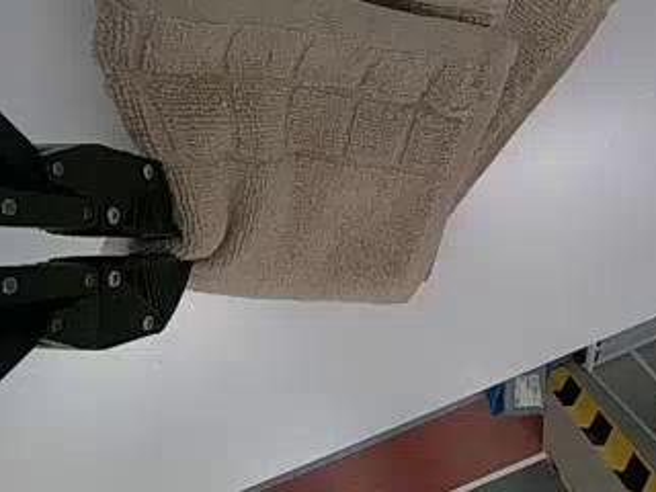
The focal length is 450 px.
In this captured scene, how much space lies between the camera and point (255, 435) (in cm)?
37.2

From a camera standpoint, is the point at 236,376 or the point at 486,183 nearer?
the point at 486,183

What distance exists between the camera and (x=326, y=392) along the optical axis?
1.187 ft

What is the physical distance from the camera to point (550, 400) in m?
2.121

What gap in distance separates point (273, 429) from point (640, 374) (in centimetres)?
213.3

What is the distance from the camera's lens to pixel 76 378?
0.290 metres

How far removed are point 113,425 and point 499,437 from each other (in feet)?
8.027

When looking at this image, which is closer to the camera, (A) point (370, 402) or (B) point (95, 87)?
(B) point (95, 87)

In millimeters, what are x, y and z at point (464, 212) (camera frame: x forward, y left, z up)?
(287, -89, 22)

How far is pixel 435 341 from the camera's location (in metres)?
0.358

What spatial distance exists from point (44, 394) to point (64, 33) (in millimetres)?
228

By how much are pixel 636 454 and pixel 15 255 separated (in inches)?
84.94

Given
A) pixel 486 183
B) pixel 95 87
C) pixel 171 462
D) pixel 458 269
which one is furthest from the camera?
pixel 171 462

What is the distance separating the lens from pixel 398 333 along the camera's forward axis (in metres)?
0.341

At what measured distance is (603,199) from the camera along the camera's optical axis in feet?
1.021

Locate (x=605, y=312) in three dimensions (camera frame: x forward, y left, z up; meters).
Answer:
(0.395, -0.253, -0.061)

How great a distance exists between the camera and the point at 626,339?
1.886 meters

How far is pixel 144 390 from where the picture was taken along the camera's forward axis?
311mm

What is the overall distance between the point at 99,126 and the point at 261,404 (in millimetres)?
238

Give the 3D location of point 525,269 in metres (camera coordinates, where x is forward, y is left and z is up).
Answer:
(0.335, -0.151, -0.018)

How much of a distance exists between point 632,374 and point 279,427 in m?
2.125

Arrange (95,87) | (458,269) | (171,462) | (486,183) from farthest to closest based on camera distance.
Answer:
(171,462)
(458,269)
(486,183)
(95,87)

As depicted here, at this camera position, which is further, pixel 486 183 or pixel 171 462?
pixel 171 462
